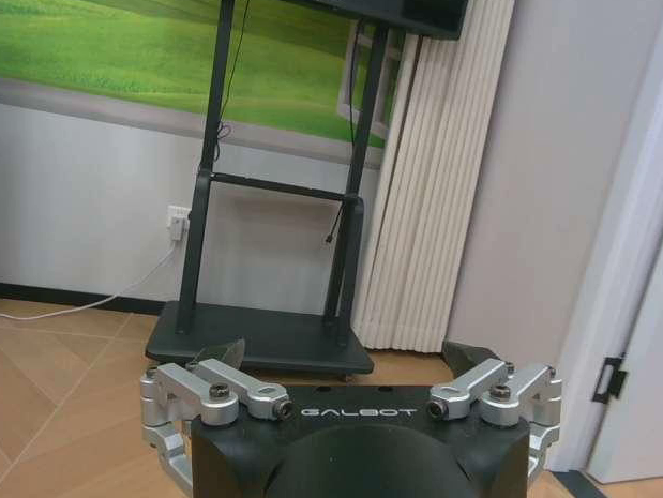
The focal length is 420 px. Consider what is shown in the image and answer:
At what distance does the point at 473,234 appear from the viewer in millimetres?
1568

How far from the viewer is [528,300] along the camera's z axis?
4.135 feet

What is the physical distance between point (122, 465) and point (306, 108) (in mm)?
1225

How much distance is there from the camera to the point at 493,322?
4.617 feet

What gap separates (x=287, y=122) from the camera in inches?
59.97

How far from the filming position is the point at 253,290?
163.5 cm

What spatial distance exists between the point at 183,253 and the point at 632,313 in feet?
4.60

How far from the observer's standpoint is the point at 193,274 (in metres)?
1.27

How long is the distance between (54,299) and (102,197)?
42.1 cm

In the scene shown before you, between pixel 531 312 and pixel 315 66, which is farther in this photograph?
pixel 315 66

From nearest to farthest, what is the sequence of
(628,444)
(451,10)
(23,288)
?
(628,444) → (451,10) → (23,288)

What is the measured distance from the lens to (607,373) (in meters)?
1.05

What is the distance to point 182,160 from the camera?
4.885 ft

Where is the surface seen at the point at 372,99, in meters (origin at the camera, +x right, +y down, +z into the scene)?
(0.139, -0.518, 1.446)

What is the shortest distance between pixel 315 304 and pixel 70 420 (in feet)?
3.08

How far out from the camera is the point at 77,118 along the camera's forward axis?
1399mm

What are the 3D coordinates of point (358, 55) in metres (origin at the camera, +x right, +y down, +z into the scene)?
(0.095, -0.700, 1.508)

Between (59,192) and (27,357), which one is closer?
(27,357)

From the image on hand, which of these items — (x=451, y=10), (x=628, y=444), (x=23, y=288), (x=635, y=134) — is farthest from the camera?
(x=23, y=288)

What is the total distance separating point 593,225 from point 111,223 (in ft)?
5.00

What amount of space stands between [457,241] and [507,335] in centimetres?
39.9

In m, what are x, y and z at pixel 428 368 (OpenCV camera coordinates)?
(0.364, 0.451, 1.568)
